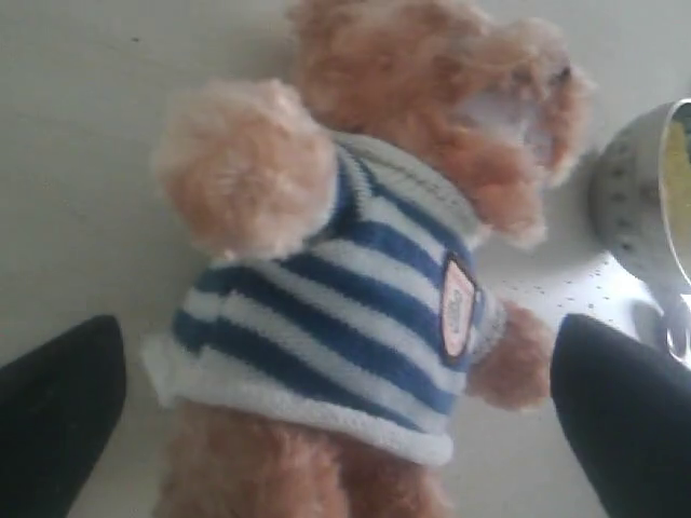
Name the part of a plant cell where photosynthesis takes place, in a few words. the chloroplast
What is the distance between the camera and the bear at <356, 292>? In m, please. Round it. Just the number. 0.16
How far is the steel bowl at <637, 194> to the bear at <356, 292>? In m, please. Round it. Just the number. 0.27
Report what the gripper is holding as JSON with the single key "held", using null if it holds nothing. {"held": null}
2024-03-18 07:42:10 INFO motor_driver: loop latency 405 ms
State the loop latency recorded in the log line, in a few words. 405 ms
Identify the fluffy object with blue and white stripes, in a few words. a teddy bear in a sweater
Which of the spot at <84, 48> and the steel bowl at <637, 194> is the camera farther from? steel bowl at <637, 194>
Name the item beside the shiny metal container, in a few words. a plush toy
